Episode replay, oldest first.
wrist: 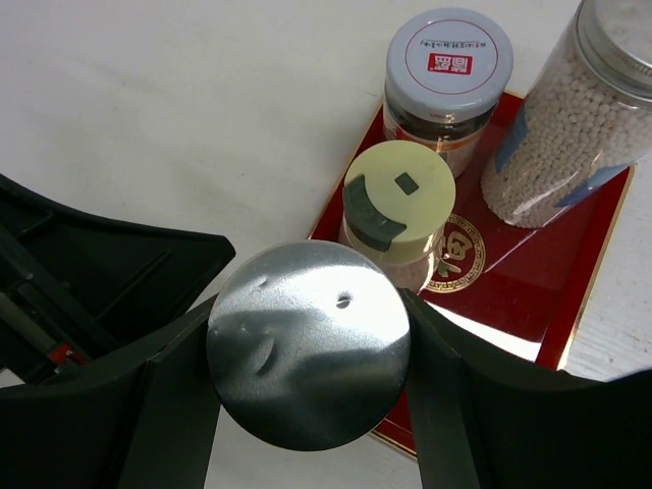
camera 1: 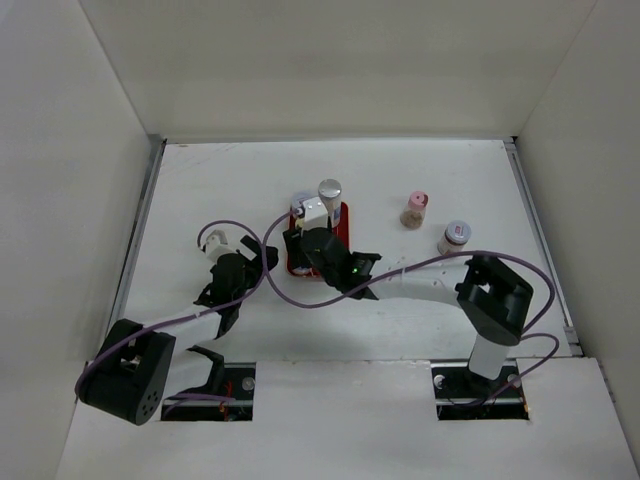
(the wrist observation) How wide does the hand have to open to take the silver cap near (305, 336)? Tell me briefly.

Around 5.4 cm across.

